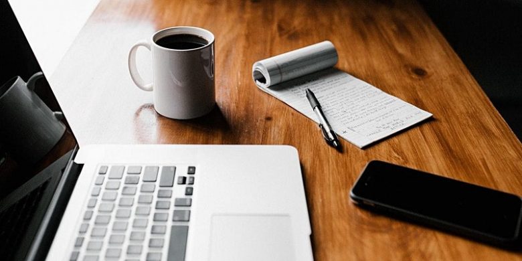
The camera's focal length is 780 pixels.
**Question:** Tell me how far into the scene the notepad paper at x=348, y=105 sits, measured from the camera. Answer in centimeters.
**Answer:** about 93.3 cm

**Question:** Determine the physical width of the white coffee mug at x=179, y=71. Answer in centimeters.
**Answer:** about 9.1 cm

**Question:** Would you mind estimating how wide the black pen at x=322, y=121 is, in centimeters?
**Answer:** about 1.0 cm

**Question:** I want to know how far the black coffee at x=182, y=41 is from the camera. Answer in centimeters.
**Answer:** about 88.5 cm

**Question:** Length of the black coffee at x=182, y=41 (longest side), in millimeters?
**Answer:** about 58 mm

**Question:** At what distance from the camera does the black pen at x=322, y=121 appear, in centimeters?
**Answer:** about 88.5 cm

